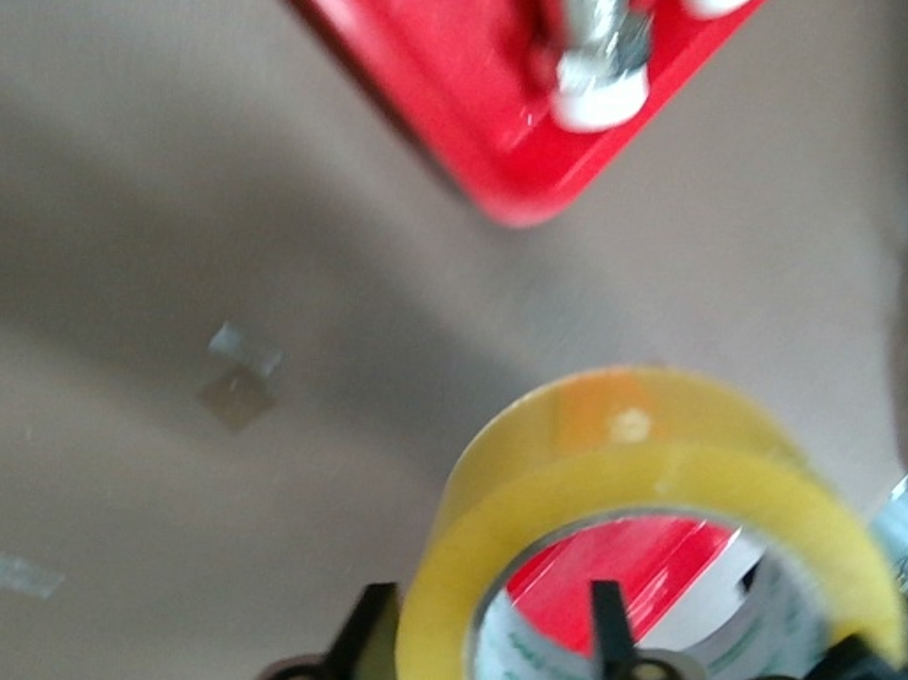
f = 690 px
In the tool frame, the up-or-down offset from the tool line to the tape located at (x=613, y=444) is 5 centimeters up.
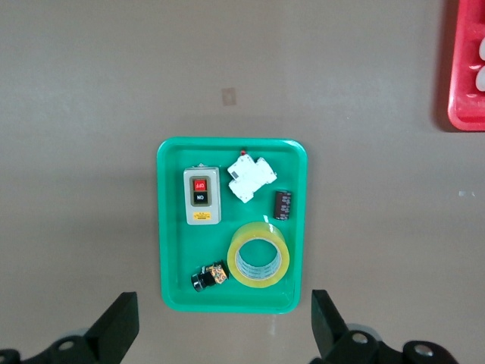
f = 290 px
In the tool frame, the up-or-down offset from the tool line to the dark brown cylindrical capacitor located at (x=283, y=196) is 1 centimeter up.
